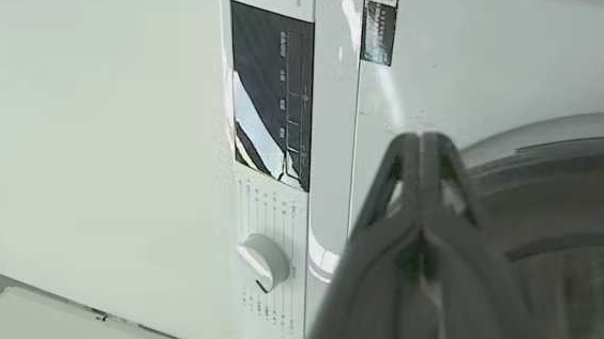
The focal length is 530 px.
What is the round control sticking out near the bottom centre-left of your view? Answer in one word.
Knob
Between the control panel at pixel (x=274, y=93) and the spot at pixel (x=243, y=267), what's closest to the camera?
The control panel at pixel (x=274, y=93)
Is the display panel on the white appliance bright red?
No, it's black.
How far off is the spot at pixel (x=541, y=83) from whoever took this picture?
13.0 inches
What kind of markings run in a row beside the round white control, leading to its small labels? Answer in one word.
Lines
What's the camera's distance to the spot at pixel (x=462, y=113)?
14.4 inches
Range to the spot at pixel (x=29, y=309)?
71.9 inches
